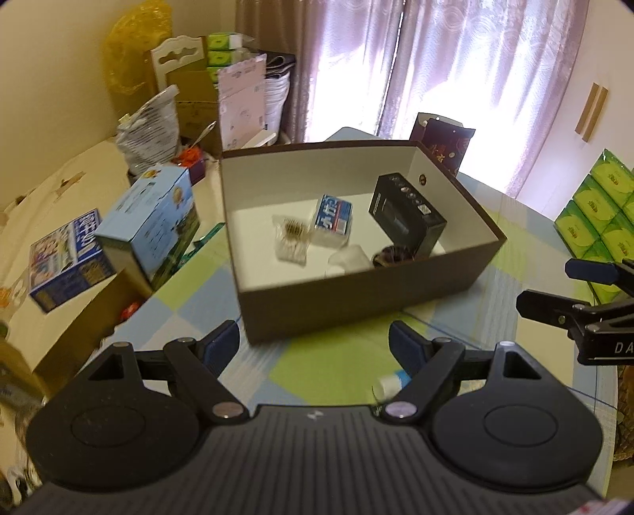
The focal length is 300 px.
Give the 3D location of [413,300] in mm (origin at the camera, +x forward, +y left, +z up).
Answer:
(379, -134, -65)

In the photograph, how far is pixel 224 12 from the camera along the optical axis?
1.353 m

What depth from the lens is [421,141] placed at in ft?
1.603

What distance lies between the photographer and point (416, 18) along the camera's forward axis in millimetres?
991

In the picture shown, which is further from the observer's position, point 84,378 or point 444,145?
point 444,145

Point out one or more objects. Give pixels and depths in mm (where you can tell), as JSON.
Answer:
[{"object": "light blue carton", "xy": [155, 222], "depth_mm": 596}, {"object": "black carton", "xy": [405, 216], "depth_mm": 423}, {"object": "clear cup", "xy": [345, 257]}, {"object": "blue printed box", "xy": [67, 257], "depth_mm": 598}, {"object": "brown cardboard box", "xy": [357, 304], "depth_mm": 331}]

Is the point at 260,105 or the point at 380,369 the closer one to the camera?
the point at 380,369

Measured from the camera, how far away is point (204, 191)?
959mm

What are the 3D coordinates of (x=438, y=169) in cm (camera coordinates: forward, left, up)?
(44.7, -20.6, 13.8)

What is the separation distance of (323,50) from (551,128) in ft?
4.040

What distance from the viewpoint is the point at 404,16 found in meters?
1.012

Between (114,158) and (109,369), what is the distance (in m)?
1.410

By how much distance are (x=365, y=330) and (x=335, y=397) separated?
0.327 ft

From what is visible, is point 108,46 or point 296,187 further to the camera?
point 108,46

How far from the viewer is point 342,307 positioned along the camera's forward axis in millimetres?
322

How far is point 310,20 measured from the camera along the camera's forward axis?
1.183 m

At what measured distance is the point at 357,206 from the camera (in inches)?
20.46

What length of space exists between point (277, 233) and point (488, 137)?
4.369 feet
